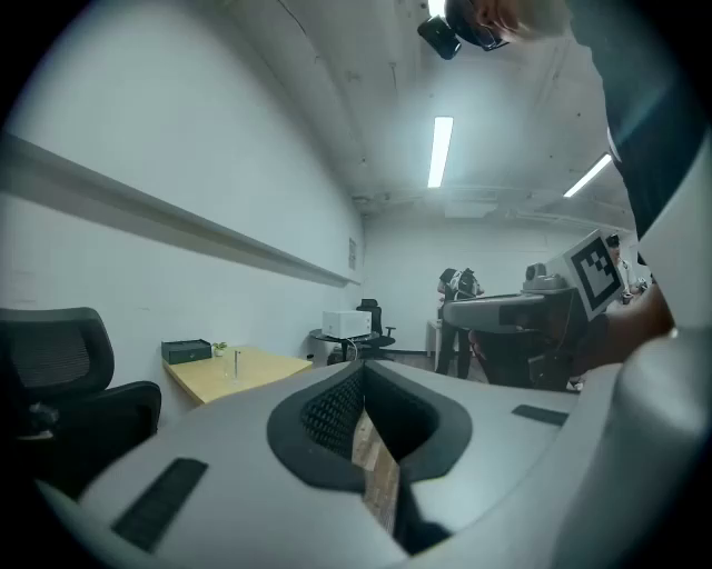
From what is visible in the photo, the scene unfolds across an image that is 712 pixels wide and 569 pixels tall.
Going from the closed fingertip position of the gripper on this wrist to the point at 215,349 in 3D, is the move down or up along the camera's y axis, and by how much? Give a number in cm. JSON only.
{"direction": "down", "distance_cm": 32.5}

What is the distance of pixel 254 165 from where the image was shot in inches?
36.13

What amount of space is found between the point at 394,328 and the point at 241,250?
96.00 inches

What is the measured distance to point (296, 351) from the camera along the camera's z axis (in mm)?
1644

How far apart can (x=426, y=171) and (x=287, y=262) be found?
249.7 centimetres

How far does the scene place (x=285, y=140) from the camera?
1.169 m

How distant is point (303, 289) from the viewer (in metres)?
1.811

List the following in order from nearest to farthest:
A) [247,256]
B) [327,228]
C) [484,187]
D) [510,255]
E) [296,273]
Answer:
1. [247,256]
2. [296,273]
3. [327,228]
4. [484,187]
5. [510,255]

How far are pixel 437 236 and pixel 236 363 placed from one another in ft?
12.106

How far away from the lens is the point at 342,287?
283.9 centimetres

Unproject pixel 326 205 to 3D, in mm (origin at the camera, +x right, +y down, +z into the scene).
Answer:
(-400, -972, 2008)

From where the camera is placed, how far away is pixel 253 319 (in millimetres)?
1154

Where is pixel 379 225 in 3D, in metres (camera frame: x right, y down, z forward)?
(0.489, -1.258, 3.619)

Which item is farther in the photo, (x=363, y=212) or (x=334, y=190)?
(x=363, y=212)

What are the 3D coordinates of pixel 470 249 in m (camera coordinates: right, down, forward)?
(2.302, -0.655, 3.052)

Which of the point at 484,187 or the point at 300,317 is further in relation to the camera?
the point at 484,187

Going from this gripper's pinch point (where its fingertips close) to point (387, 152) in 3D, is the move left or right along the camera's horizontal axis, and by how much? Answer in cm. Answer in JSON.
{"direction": "right", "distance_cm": 40.9}

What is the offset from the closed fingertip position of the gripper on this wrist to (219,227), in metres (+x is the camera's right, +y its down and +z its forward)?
(-0.804, -0.366, 0.673)

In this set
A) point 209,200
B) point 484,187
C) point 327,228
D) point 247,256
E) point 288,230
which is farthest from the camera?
point 484,187

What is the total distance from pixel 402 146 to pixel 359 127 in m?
0.633

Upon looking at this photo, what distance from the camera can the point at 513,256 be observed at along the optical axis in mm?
2766

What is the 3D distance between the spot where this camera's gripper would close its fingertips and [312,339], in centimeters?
203.4

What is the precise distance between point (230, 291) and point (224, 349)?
0.395 metres

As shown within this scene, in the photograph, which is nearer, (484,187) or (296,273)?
(296,273)

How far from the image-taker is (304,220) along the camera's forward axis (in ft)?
5.130

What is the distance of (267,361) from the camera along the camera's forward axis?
2.711 ft

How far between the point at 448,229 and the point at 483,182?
115.1 cm
